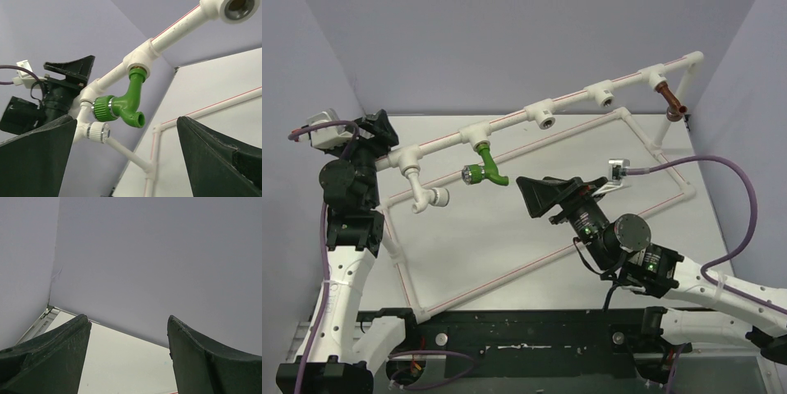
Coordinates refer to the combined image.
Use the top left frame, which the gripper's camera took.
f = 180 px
> Distance of the green faucet at [125, 102] from the lens? Measure in centimeters. A rough figure will do.
Approx. 24 cm
> I want the depth gap: how far behind point [3, 181] is the white faucet at [98, 132]? Measure in centimeters. A rough figure will do.
Approx. 25 cm
> Find the depth of point [193, 69]. Measure in centimeters. A rough figure will do.
Approx. 85 cm
> What is the distance between the camera and point [121, 102]? Measure in centimeters. A rough figure will do.
Approx. 24 cm
> What depth would a depth sensor at the camera report for point [38, 82]? Measure in centimeters. A rough figure will do.
Approx. 39 cm
> The white faucet at [98, 132] is how far from the green faucet at [125, 102]? Measure in centimeters. A rough figure will do.
Approx. 10 cm
